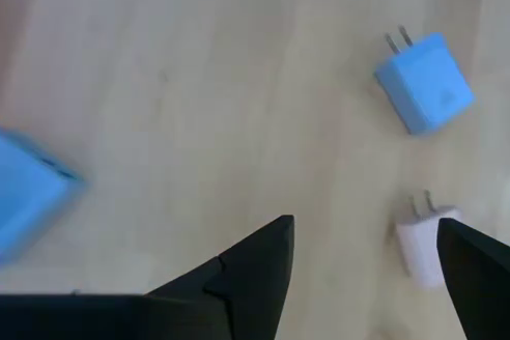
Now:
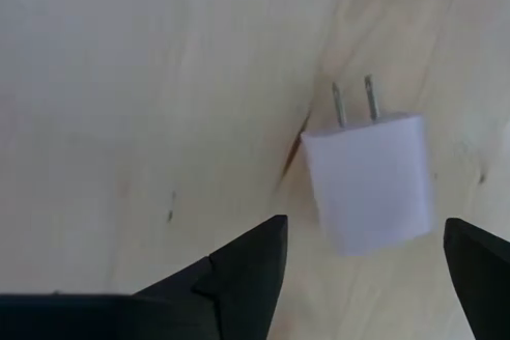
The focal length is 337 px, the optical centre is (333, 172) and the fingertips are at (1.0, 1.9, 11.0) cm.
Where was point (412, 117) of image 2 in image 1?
[457, 210]
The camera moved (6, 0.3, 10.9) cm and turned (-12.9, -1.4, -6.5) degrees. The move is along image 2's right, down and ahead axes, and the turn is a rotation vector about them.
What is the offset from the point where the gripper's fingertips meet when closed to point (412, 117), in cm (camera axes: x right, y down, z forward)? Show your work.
Match in image 1: (457, 210)
Lens distortion: small
With the camera's turn undone = (457, 210) rotated by (12.9, 1.4, 6.5) degrees = (465, 148)
Parallax in x = 465 - 412 = 53 px
Pixels from centre = 465 - 333 = 132 px
Depth = (focal length · move right - pixels from centre · move ahead) / parallax = (337 · 6 - 132 · 10.9) / 53 = (2022 - 1438.8) / 53 = 583.2 / 53 = 11.0 cm
Right of the camera = (x - centre x) · depth / focal length = (412 - 333) · 11.0 / 337 = 2.6 cm
Down from the camera = (y - centre y) · depth / focal length = (117 - 172) · 11.0 / 337 = -1.8 cm
From the fingertips = (right, down, depth) - fingertips = (2.6, -1.8, 11.0) - (1.0, 1.9, 11.0) = (1.6, -3.7, 0.0) cm
Between the fingers? no
